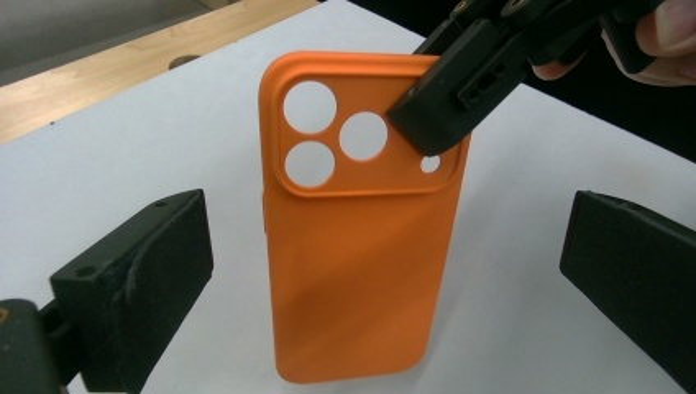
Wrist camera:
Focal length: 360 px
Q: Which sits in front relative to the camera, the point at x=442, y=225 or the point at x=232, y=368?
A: The point at x=442, y=225
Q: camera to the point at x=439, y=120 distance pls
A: 109 mm
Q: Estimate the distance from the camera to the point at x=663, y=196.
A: 344 mm
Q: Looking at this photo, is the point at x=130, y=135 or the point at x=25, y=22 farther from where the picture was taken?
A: The point at x=25, y=22
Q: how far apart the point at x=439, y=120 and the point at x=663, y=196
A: 367 mm
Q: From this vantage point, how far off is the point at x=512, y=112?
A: 404 mm
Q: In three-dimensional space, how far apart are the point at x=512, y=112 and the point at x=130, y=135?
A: 390 mm
